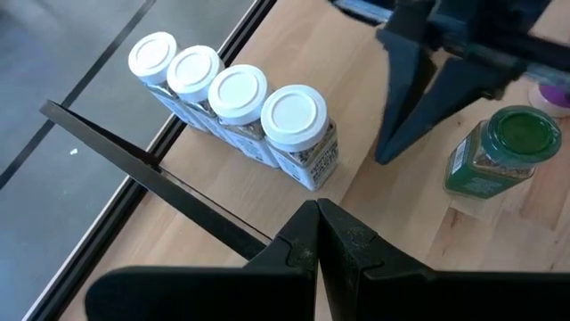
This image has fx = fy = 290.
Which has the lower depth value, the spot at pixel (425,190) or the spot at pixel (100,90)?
The spot at pixel (425,190) is closer.
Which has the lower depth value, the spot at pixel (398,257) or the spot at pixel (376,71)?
The spot at pixel (398,257) is closer.
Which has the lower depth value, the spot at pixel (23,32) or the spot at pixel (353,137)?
The spot at pixel (353,137) is closer.
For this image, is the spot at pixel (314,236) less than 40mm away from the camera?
Nope.
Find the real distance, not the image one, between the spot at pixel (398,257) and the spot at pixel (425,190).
I get 267mm.
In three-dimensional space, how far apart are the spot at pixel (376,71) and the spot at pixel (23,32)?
Around 2629mm.
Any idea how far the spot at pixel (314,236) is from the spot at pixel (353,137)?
approx 228mm
